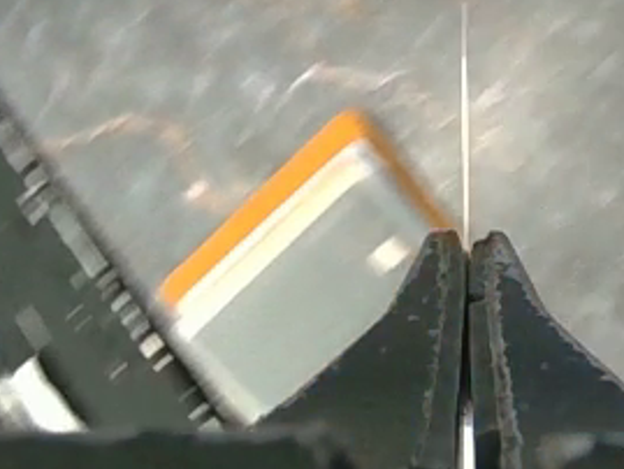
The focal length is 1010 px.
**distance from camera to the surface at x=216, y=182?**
Approximately 39.3 centimeters.

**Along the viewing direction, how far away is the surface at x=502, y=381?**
I'd estimate 8.9 centimeters.

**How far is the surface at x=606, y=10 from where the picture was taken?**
32.7 centimeters from the camera.

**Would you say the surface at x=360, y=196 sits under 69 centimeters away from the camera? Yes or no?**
Yes.

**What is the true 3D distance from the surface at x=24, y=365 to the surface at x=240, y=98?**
Estimated: 14.0 centimeters.

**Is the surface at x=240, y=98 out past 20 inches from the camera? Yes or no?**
No.

